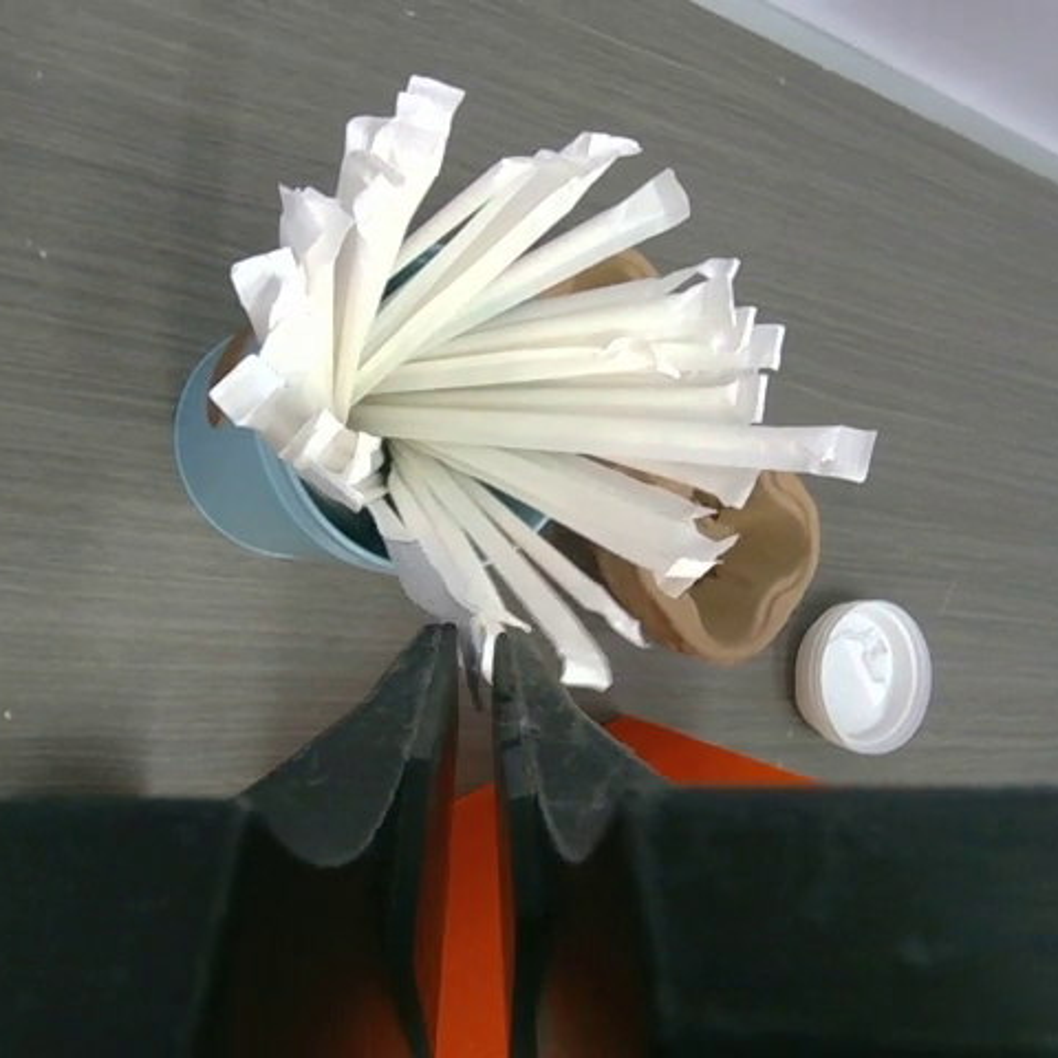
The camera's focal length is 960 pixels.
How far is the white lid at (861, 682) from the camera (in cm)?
58.7
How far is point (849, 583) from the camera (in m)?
0.61
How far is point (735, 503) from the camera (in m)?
0.28
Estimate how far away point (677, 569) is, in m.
0.27
